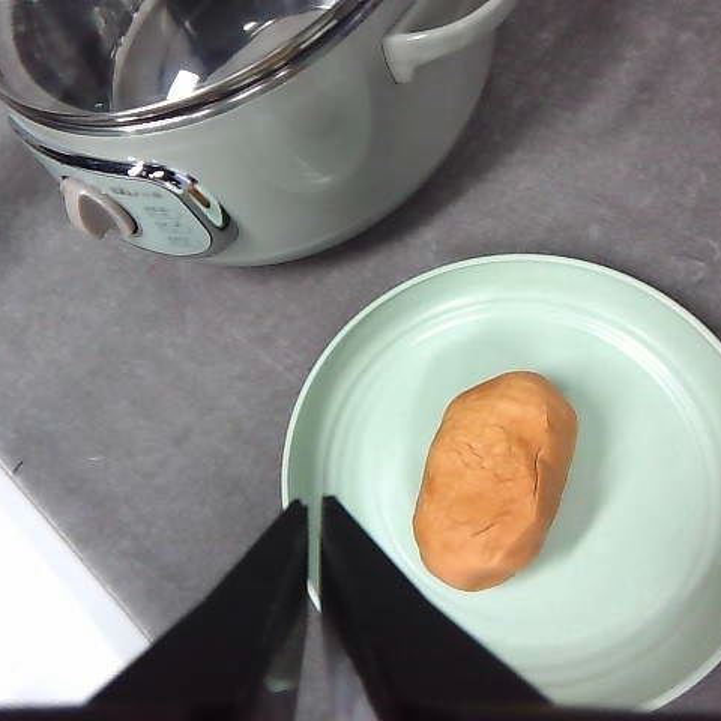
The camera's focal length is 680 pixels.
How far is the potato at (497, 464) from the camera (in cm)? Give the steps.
True size ≈ 9.0 cm
Edges: (467, 589), (521, 372)
Size in the image = √((521 − 467)² + (589 − 372)²) = 224 px
Distance = focal length × true size / size in the image = 680 × 9.0 / 224 = 27.3 cm
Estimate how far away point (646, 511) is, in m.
0.28
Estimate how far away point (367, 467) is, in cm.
32.7
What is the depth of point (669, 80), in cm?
35.0
